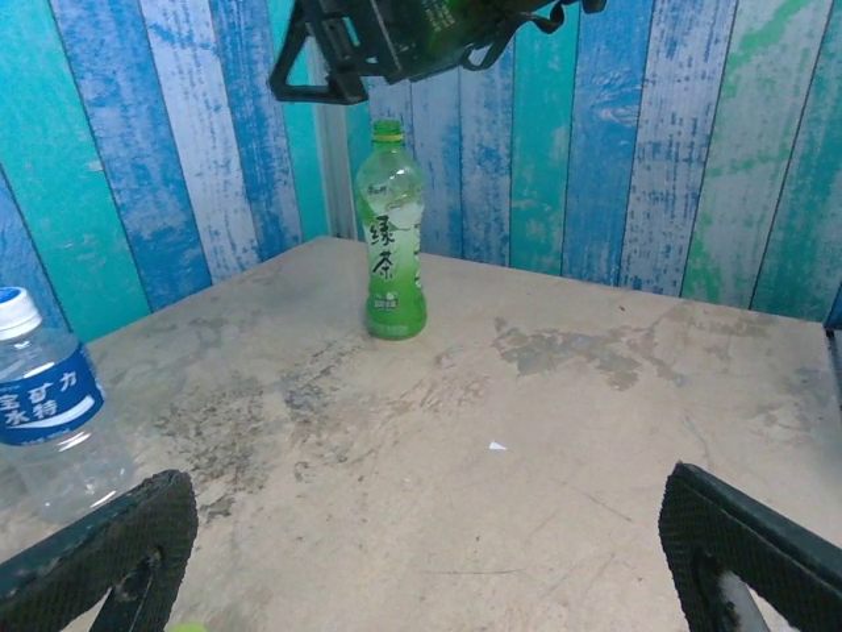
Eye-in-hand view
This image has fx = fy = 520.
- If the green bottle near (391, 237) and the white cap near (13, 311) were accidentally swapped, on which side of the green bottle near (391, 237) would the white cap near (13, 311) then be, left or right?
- right
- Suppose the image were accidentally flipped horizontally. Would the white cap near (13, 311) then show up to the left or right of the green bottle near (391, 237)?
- right
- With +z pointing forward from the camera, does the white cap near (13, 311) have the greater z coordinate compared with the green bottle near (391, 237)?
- no
